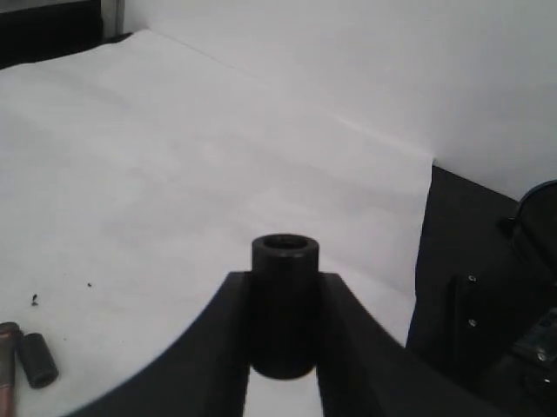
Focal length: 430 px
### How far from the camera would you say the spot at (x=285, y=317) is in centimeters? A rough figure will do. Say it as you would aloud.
Ten centimetres.

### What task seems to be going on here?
Handling a small black cylinder

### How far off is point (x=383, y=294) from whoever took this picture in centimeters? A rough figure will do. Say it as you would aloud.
Forty-five centimetres.

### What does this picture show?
A black cylindrical object stands out in front of a dark gripper, over a white sheet with a few small dark items on it.

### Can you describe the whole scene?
A dark gripper and a black cylinder with a hollow-looking top are seen over a large white sheet. Small dark cylindrical pieces lie on the sheet at the left, along with a couple of tiny dark specks. Dark, hard-to-make-out equipment sits at the right, and another dark object is at the top left.

